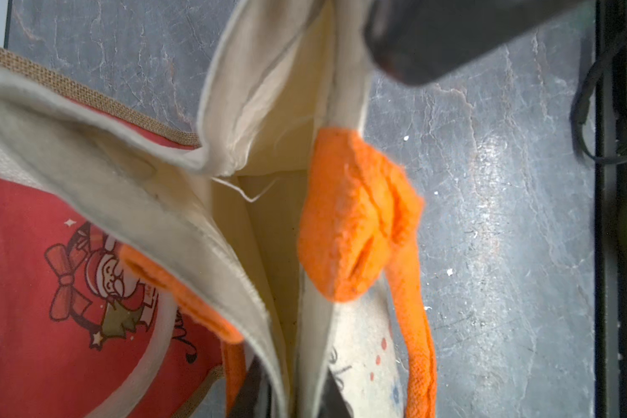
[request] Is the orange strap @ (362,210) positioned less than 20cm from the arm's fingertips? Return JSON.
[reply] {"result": true}
